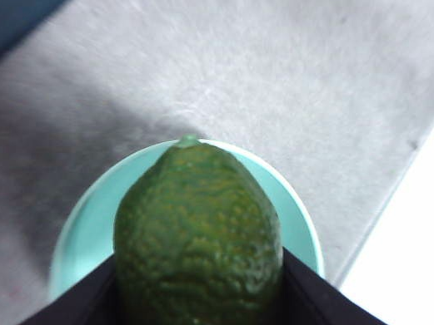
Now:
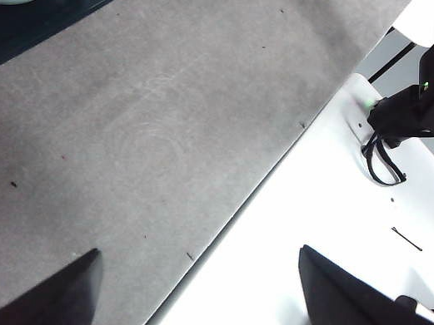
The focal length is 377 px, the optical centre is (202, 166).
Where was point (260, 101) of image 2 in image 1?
[341, 119]
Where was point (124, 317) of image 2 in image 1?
out of view
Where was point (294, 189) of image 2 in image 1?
[403, 259]
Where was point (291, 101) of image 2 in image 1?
[393, 108]
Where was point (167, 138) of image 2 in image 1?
hidden
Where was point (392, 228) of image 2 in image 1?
out of view
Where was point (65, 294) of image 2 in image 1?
on the gripper
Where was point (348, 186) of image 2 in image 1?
out of view
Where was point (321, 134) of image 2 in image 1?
out of view
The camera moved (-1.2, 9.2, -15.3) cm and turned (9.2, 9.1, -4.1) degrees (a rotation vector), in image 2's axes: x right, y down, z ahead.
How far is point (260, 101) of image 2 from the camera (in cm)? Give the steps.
Match in image 1: (341, 119)
Lens distortion: small
Without the rotation = (341, 119) rotated by (-9.2, -9.1, 4.1) degrees = (276, 188)
Parallax in y = 188 - 101 = 87 px
Pixels from centre = 188 - 166 = 22 px
Depth = (focal length · move down - pixels from centre · move ahead) / parallax = (377 · 9.2 - 22 · (-15.3)) / 87 = (3468.4 - (-336.6)) / 87 = 3805 / 87 = 43.7 cm
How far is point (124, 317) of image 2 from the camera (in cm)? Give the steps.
Match in image 1: out of view, so can't triangulate
Estimated depth ≈ 30.4 cm
